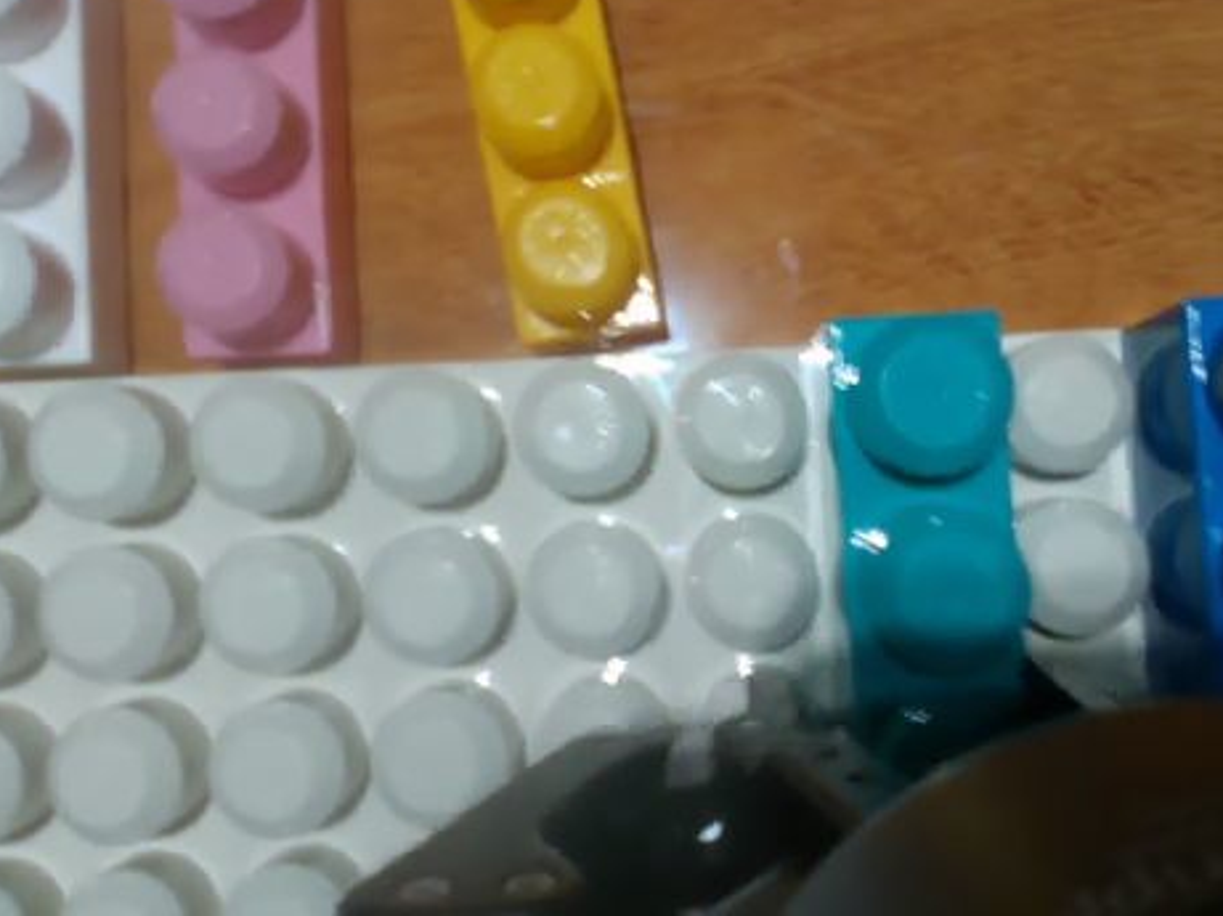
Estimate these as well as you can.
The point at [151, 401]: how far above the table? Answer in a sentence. It's 3.1 centimetres up.
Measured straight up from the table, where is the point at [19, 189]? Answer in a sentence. Its height is 3.0 centimetres.
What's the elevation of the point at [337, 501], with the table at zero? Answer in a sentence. It's 2.3 centimetres up.
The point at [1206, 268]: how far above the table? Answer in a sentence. It's 0.0 centimetres up.
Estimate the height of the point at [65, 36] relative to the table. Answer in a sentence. It's 2.1 centimetres up.
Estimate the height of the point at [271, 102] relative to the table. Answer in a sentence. Its height is 3.5 centimetres.
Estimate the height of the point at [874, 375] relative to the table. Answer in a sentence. It's 7.4 centimetres up.
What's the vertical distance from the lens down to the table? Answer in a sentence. The camera is at 27.2 centimetres.
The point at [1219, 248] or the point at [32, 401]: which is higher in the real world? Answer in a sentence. The point at [32, 401] is higher.
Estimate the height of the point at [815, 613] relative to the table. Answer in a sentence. Its height is 3.0 centimetres.
